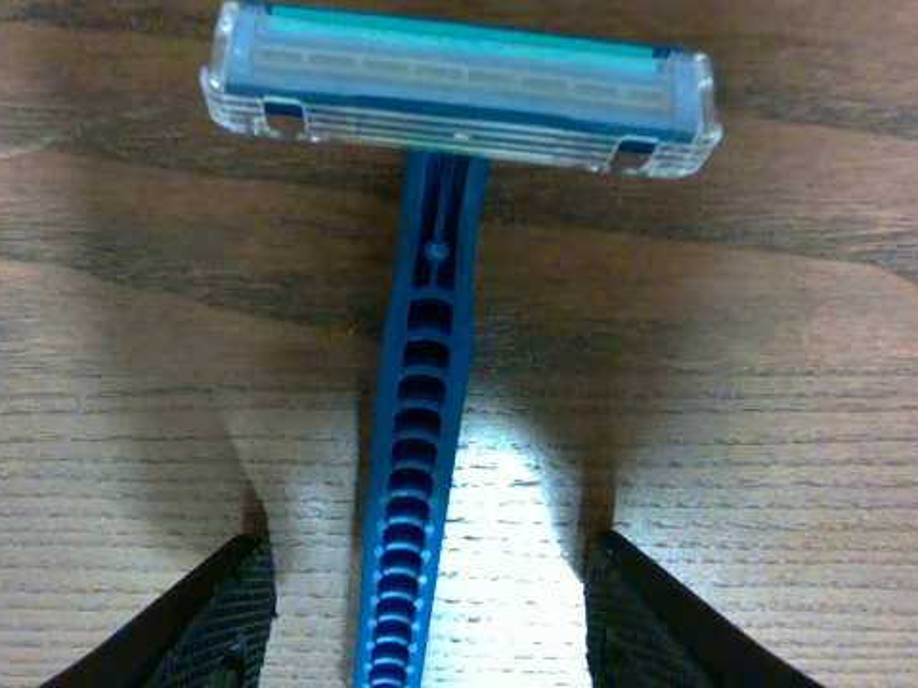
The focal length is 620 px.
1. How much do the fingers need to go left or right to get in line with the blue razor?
6 mm to the right
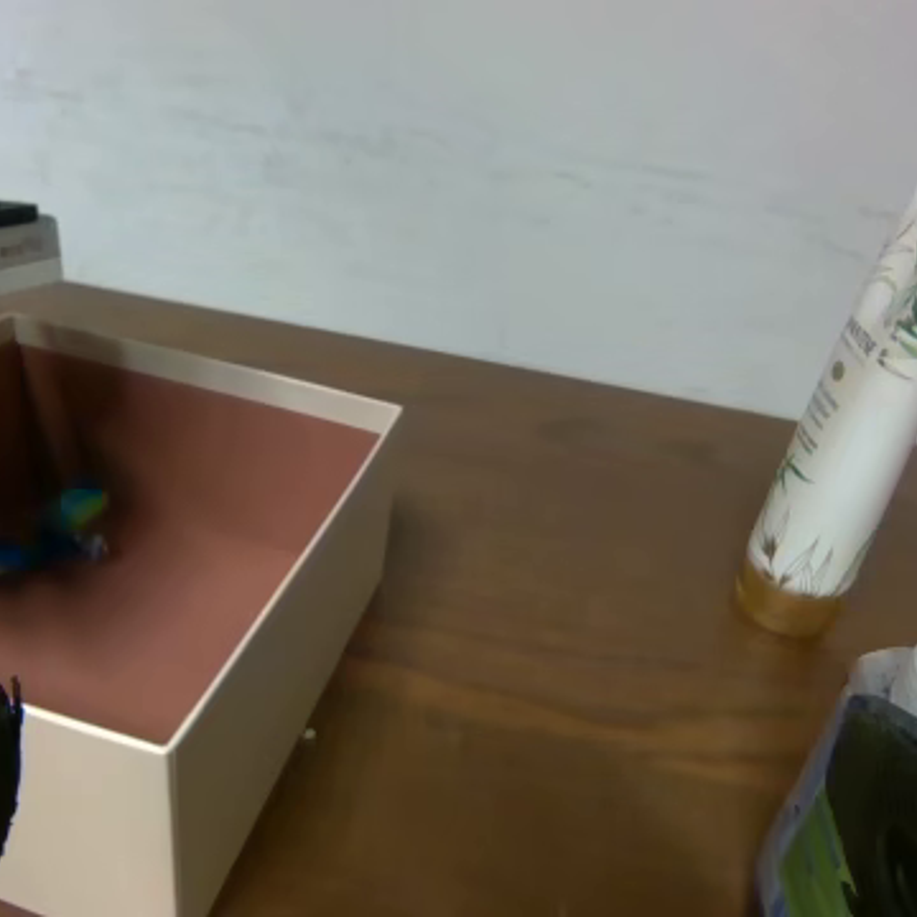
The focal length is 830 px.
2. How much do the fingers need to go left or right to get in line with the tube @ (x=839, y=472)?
169 mm to the right
